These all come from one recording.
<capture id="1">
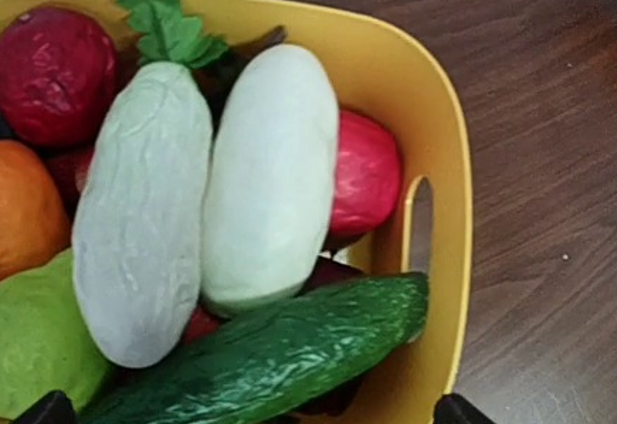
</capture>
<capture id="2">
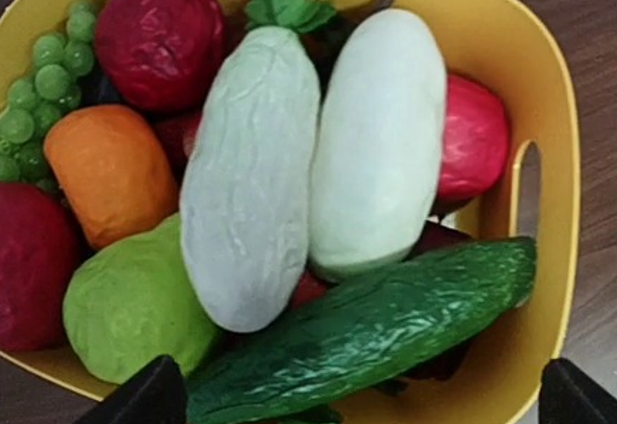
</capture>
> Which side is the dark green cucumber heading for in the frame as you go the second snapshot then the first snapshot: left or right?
left
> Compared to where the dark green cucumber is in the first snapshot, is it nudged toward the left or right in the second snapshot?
right
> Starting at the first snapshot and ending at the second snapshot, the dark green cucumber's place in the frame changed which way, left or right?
right
